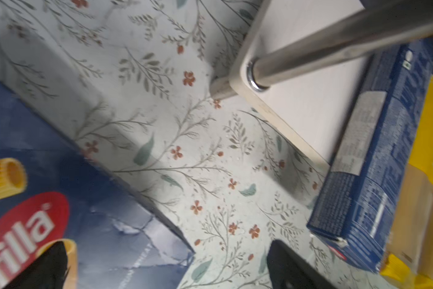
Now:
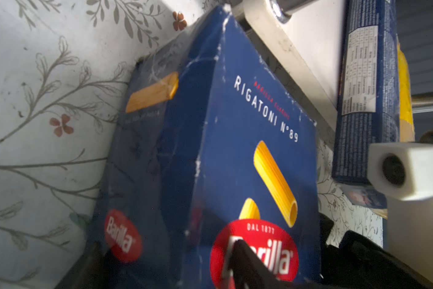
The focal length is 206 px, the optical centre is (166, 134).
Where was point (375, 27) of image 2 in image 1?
[383, 93]
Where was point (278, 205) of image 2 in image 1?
moved
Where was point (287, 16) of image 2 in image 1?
[264, 88]
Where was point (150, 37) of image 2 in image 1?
[161, 91]
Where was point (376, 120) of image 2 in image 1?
[357, 183]
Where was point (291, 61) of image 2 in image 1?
[273, 119]
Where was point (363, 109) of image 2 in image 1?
[348, 170]
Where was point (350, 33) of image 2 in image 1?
[360, 94]
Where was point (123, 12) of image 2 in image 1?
[144, 74]
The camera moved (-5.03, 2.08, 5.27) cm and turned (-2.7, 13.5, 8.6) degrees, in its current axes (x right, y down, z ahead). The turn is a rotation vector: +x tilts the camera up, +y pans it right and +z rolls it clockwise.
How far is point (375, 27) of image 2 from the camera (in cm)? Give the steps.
In image 1: (383, 93)
Lens distortion: small, but non-square pixels can throw off triangulation
Estimated depth ≈ 21.3 cm
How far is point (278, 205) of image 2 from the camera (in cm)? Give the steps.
In image 1: it moved, so can't triangulate
Estimated depth ≈ 12.0 cm
